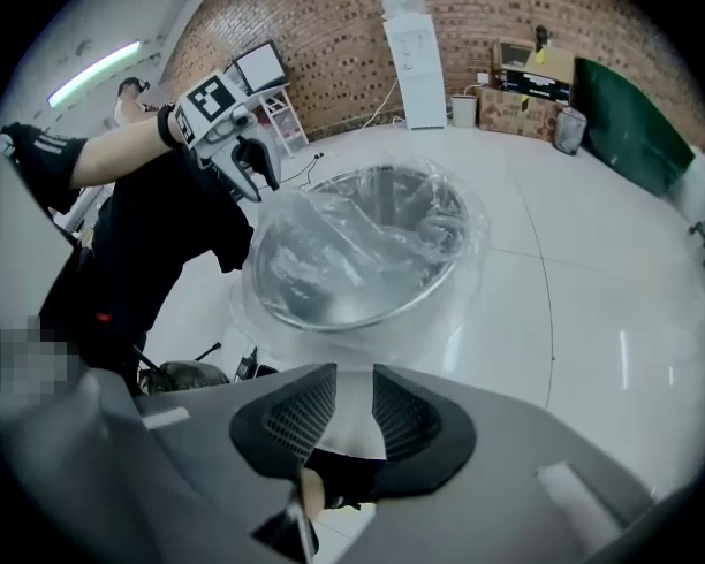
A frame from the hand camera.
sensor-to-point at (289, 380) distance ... 8.0 cm
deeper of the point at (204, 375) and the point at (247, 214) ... The point at (247, 214)
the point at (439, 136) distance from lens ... 87.4 cm
